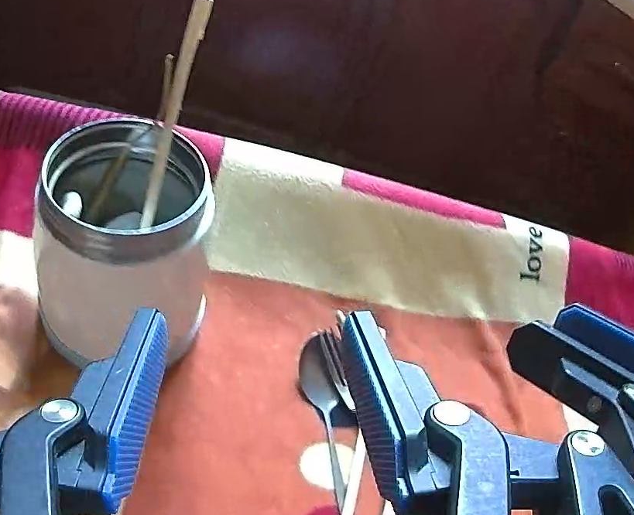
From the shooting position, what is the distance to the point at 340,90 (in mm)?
1014

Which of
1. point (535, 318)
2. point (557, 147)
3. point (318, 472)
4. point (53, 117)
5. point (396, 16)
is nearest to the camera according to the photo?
point (318, 472)

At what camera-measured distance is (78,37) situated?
2.977 feet

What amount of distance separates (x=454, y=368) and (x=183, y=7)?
0.878 metres

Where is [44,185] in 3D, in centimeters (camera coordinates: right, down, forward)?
(-11.8, -3.0, 18.3)

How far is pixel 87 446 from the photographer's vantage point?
7.3 centimetres

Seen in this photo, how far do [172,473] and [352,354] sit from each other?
19.0 cm

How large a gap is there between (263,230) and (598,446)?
29.6cm

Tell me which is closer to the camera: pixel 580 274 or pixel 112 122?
pixel 112 122

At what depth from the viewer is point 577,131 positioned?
1.027 metres

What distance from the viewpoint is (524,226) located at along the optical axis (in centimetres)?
41.8

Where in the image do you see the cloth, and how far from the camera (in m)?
[412,231], 0.382 m

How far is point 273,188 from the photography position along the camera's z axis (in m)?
0.353

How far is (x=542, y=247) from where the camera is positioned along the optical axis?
16.43 inches

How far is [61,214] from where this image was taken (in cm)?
18.0

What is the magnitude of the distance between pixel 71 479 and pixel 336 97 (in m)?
1.045

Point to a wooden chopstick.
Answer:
(179, 90)

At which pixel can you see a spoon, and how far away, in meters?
[320, 388], 0.309 meters

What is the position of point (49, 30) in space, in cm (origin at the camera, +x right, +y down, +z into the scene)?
(-60.7, -52.1, 88.5)

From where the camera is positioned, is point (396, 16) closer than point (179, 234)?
No
